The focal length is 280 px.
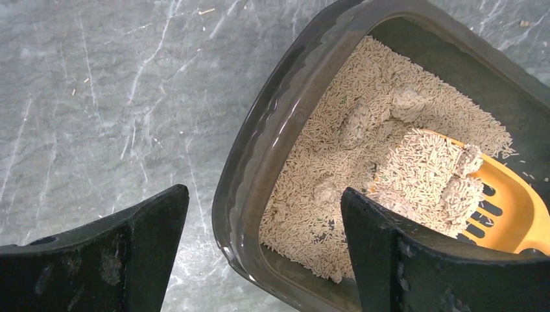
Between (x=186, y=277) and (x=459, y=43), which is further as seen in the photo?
(x=186, y=277)

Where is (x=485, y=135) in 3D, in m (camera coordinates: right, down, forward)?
(0.224, -0.023, 0.293)

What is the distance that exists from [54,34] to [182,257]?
25.2 centimetres

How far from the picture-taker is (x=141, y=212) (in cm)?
10.1

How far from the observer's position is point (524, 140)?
291mm

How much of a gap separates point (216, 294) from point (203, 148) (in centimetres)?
15.4

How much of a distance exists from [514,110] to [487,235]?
119 mm

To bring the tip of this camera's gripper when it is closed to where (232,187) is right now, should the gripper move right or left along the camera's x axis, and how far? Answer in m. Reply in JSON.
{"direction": "left", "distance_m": 0.023}

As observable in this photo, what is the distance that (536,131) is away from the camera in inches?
10.36

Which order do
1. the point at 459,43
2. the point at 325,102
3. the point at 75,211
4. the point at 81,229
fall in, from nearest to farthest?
the point at 81,229 → the point at 459,43 → the point at 325,102 → the point at 75,211

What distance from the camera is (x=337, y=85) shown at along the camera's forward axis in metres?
0.258

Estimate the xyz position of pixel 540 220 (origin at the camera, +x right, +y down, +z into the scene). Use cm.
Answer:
(18.2, 4.3, 18.9)

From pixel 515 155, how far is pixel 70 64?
47.0 cm

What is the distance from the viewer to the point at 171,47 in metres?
0.275

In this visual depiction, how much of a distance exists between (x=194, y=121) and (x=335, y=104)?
139mm

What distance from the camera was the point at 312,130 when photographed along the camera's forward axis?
0.843ft

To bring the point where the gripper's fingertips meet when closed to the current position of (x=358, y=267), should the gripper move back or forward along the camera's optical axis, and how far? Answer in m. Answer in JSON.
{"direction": "back", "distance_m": 0.032}

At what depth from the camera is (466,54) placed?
200 millimetres

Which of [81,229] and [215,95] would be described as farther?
[215,95]

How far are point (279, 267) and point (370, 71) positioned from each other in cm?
19.9

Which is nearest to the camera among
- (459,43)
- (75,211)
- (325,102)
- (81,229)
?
(81,229)

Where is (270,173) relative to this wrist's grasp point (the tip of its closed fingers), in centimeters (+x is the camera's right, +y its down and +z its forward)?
(0.4, -0.7, 2.5)

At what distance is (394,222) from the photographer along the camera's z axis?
9.4 centimetres

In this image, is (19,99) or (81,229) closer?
(81,229)

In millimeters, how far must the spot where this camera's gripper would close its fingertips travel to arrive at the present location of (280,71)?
100

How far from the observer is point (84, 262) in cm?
6.8

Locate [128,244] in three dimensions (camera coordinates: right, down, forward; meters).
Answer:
(-0.046, 0.027, 0.088)
